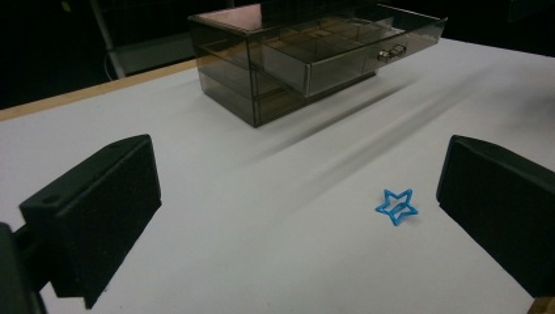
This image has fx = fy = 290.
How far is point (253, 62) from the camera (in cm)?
29.1
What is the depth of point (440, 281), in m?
0.185
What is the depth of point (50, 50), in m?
1.409
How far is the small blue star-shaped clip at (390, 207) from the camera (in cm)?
24.5
